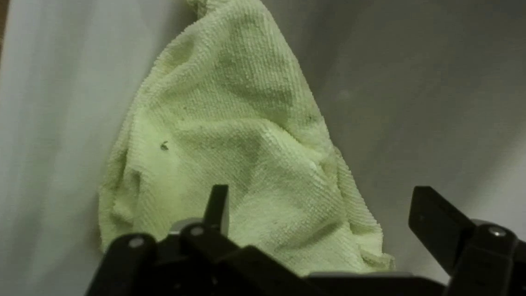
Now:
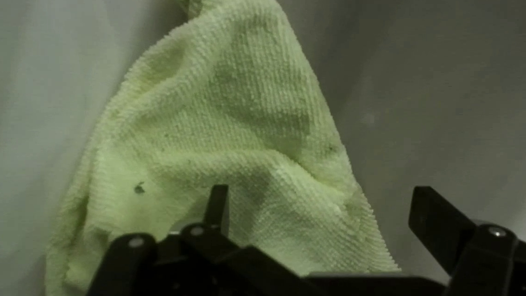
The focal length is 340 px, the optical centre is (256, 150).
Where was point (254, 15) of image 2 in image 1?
[244, 14]
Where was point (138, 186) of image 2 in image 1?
[163, 144]
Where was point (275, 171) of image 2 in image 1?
[265, 134]
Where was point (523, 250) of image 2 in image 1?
on the gripper
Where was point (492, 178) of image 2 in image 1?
[457, 147]
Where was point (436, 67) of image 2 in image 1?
[398, 52]
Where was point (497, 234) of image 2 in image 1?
on the gripper
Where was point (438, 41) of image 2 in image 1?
[399, 30]
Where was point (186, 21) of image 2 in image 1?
[195, 20]
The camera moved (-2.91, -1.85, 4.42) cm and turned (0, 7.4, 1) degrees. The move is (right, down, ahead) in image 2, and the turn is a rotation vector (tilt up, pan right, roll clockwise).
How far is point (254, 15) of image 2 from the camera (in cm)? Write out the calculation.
In image 1: (244, 14)
Lens distortion: small
Corrected for the turn = (244, 14) rotated by (0, -7.4, -1) degrees = (197, 13)
Shift in x = 197 − 254 = -57 px
Pixels from centre = 197 − 256 = -59 px
Depth = (focal length × move right − pixels from centre × move ahead) / shift = (340 × (-2.91) − (-59) × 4.42) / (-57) = (-989.4 − (-260.78)) / (-57) = -728.62 / (-57) = 12.8 cm
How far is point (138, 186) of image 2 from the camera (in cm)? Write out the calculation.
In image 1: (163, 144)
Lens distortion: small
Corrected for the turn = (163, 144) rotated by (0, -7.4, -1) degrees = (114, 146)
Shift in y = 146 − 186 = -40 px
Pixels from centre = 146 − 150 = -4 px
Depth = (focal length × move down − pixels from centre × move ahead) / shift = (340 × (-1.85) − (-4) × 4.42) / (-40) = (-629 − (-17.68)) / (-40) = -611.32 / (-40) = 15.3 cm
